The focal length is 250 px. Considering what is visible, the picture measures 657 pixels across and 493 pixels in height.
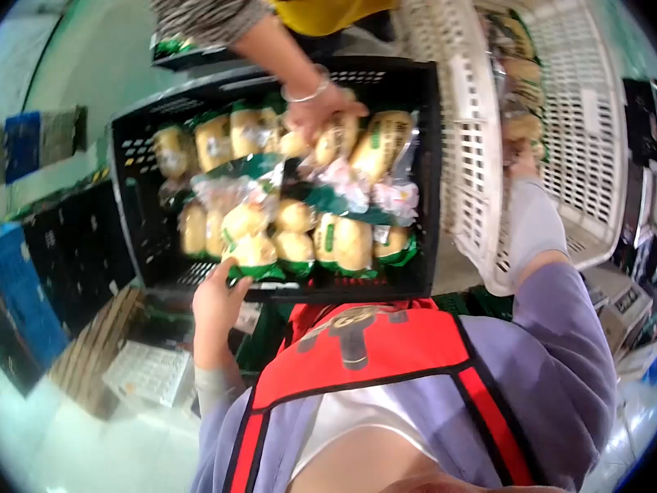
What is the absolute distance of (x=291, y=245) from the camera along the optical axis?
45.3cm

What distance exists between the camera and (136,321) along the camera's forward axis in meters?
1.288

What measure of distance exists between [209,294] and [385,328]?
26.8 centimetres

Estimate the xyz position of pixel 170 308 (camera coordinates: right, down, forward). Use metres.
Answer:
(-1.006, 0.405, 1.355)

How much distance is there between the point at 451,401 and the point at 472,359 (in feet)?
0.146

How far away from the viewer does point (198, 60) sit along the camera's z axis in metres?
0.770

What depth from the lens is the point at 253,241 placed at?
421 mm

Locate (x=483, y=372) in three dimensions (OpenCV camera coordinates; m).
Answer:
(0.136, 0.110, 0.171)

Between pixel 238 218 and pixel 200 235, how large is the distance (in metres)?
0.174

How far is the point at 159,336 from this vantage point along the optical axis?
119.6 centimetres

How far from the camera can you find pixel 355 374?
20.8 cm

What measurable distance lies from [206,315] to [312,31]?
29.54 inches

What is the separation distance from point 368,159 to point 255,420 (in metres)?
0.388

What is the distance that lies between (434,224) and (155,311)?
1.670 metres

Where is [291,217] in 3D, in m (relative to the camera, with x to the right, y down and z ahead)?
(-0.065, -0.050, 0.437)

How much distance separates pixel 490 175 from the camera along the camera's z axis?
260 millimetres

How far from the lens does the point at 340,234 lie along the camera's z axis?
1.501 feet

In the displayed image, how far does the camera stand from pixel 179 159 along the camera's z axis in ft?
1.509
